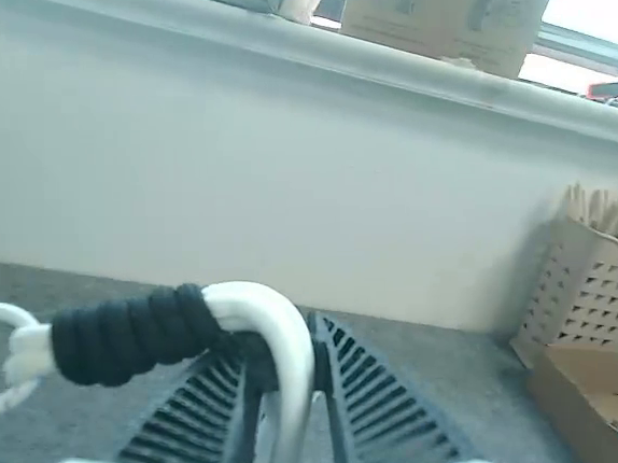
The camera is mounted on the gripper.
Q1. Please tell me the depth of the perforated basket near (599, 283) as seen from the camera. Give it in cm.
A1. Estimated at 48.3 cm.

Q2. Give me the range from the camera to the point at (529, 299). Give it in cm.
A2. Estimated at 58.3 cm.

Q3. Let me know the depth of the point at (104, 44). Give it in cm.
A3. I'd estimate 43.6 cm.

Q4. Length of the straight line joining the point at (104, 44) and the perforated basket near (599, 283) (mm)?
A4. 523 mm

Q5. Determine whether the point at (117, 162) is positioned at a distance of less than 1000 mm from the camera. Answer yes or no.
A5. Yes.

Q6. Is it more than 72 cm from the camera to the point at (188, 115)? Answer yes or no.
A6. No.

